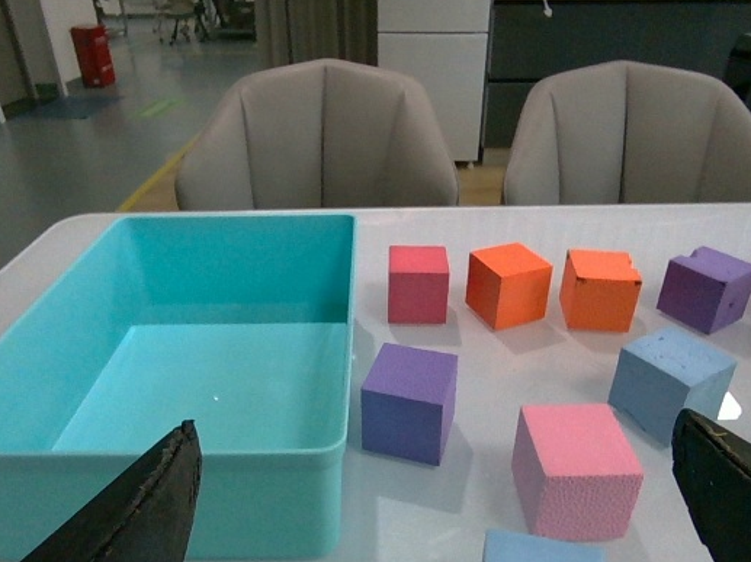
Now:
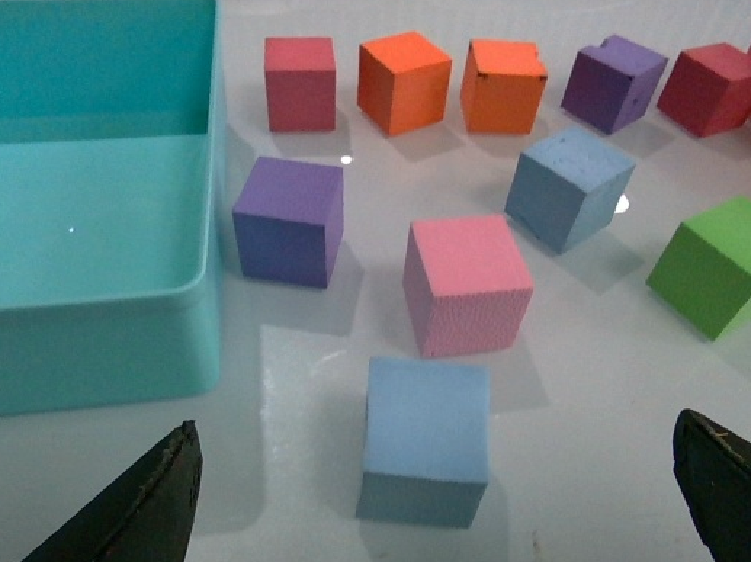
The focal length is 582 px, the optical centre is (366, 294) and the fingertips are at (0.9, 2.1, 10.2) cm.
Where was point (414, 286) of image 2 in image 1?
[524, 467]
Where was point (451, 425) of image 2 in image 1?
out of view
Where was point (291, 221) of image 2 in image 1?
[412, 400]
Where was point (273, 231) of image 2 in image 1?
[395, 409]
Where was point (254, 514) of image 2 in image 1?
out of view
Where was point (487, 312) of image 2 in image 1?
[598, 497]
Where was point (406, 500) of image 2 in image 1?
out of view
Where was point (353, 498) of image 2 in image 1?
out of view
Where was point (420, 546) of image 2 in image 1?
out of view
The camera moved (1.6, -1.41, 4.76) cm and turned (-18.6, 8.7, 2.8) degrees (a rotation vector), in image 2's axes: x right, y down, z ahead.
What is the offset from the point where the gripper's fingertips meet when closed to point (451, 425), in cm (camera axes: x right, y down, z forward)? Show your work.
In image 1: out of view, so can't triangulate
Depth by eye ≈ 26.1 cm
Right of the camera = (x - centre x) · depth / focal length = (451 - 366) · 26.1 / 582 = 3.8 cm
Down from the camera = (y - centre y) · depth / focal length = (425 - 294) · 26.1 / 582 = 5.9 cm
Offset = (right, down, depth) - fingertips = (3.8, 5.9, 26.1) - (0.9, 2.1, 10.2) = (2.9, 3.8, 15.9) cm
Between the fingers? no
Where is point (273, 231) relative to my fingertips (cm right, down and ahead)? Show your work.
In image 1: (395, 409)
Lens distortion: small
Corrected for the turn = (395, 409) rotated by (18.6, -8.7, -2.8) degrees = (307, 219)
Parallax in x = 307 - 273 = 34 px
Pixels from centre = 307 - 366 = -59 px
Depth = (focal length · move right - pixels from centre · move ahead) / parallax = (582 · 1.6 - (-59) · 4.76) / 34 = (931.2 - (-280.84)) / 34 = 1212.04 / 34 = 35.6 cm
Right of the camera = (x - centre x) · depth / focal length = (273 - 366) · 35.6 / 582 = -5.7 cm
Down from the camera = (y - centre y) · depth / focal length = (231 - 294) · 35.6 / 582 = -3.9 cm
Offset = (right, down, depth) - fingertips = (-5.7, -3.9, 35.6) - (0.9, 2.1, 10.2) = (-6.6, -6.0, 25.4) cm
Between the fingers? no
